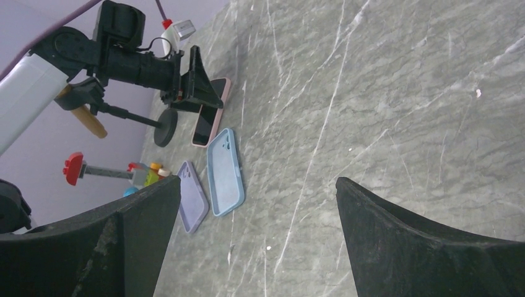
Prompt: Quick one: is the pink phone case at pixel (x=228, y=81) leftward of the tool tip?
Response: Yep.

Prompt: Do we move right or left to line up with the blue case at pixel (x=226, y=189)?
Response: Left.

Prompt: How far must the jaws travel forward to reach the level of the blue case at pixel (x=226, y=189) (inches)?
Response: 6 inches.

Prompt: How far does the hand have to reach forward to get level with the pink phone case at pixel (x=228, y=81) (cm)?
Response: 38 centimetres.

